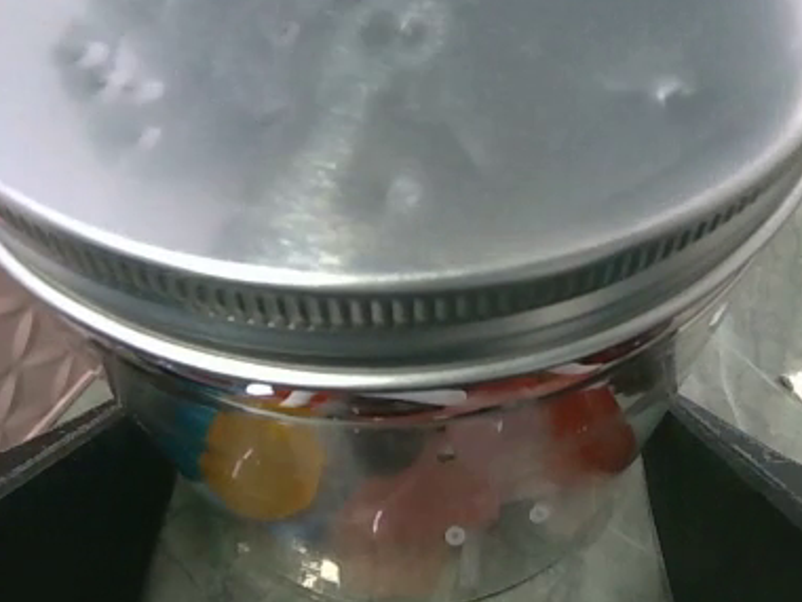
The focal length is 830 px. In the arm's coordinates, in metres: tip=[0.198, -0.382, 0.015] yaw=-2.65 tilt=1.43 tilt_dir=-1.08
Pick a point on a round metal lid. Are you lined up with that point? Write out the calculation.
Round metal lid: pixel (279, 74)
Spot straight below the gripper: (409, 409)
Error right in the image ~ -0.007 m
Error up in the image ~ -0.017 m (measured parallel to the ground, though from here the point appears above the landing spot)
Image right, in the arm's axes = (cos(yaw), sin(yaw)) = (cos(-2.65), sin(-2.65)) = (-0.882, -0.472)
Image up, in the arm's axes = (-sin(yaw), cos(yaw)) = (0.472, -0.882)
Move = error right * image right + error up * image up = -0.007 * (-0.882, -0.472) + (-0.017) * (0.472, -0.882) = (-0.002, 0.018) m
New position = tip + move = (0.198, -0.382) + (-0.002, 0.018) = (0.196, -0.364) m
Length of the move = sqrt((-0.002)**2 + 0.018**2) = 0.018 m
Lined up (within 0.02 m)? 0.018 < 0.02, so yes
